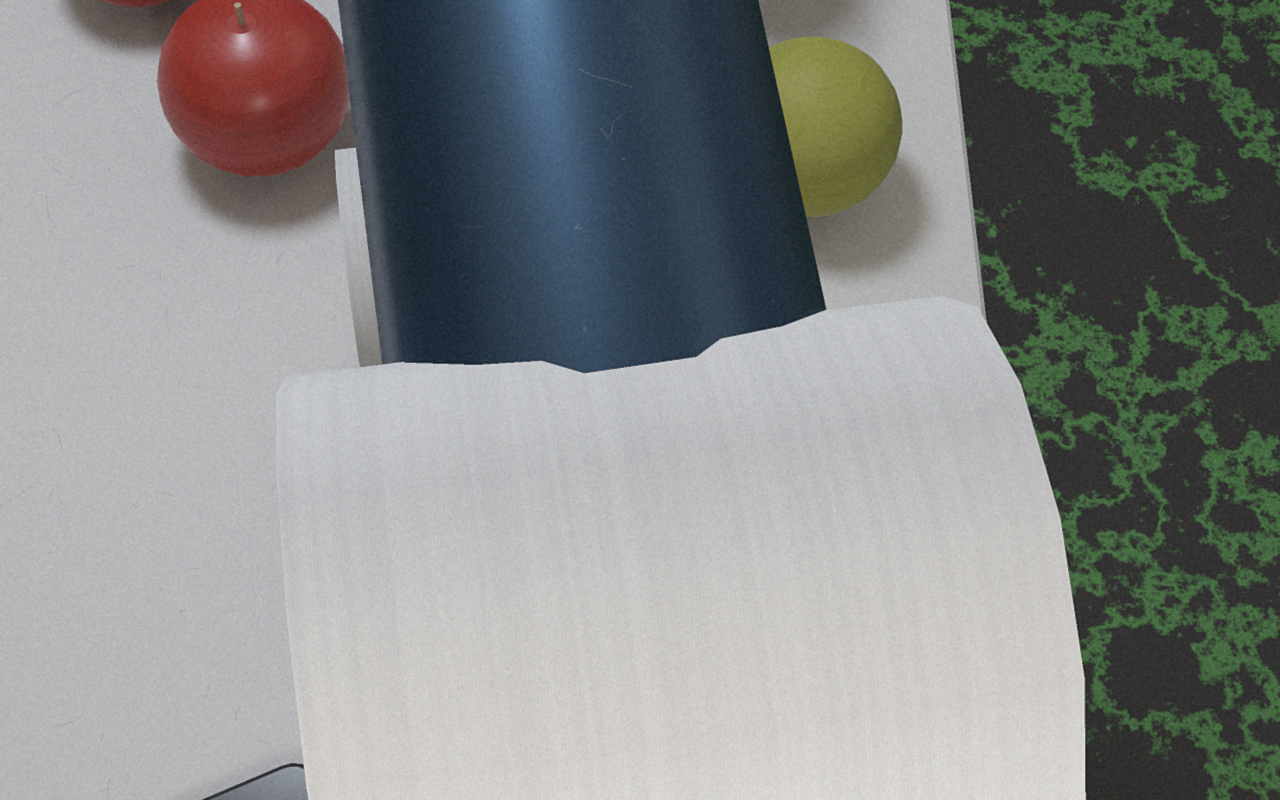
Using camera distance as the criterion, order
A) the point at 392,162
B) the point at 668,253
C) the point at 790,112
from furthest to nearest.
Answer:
the point at 790,112
the point at 392,162
the point at 668,253

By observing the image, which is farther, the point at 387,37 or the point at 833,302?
the point at 833,302

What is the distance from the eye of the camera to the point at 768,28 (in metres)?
0.87

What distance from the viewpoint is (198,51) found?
0.78m

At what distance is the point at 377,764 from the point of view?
0.24 meters

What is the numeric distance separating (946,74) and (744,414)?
24.57 inches

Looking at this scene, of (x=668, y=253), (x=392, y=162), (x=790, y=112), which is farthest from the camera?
(x=790, y=112)

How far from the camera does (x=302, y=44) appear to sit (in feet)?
2.56

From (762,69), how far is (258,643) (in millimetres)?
461

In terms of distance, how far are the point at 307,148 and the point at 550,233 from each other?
533 millimetres

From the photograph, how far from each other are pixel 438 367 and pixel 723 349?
0.04 meters

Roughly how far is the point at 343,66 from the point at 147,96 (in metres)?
0.10

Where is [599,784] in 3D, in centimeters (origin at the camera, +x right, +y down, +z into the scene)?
(-0.5, 4.7, 24.9)

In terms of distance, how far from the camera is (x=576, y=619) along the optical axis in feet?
0.81

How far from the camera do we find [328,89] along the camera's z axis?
0.79m

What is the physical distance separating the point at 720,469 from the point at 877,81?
0.54 meters

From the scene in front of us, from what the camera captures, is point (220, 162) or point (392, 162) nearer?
point (392, 162)

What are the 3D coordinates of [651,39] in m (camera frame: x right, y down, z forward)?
(0.002, -0.052, 0.295)

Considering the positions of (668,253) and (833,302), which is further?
(833,302)

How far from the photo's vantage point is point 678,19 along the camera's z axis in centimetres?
30.0

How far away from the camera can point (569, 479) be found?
0.26 meters

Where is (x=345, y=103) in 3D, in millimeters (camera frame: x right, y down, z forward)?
(-116, -117, 805)

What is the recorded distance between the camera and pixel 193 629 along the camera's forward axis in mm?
726
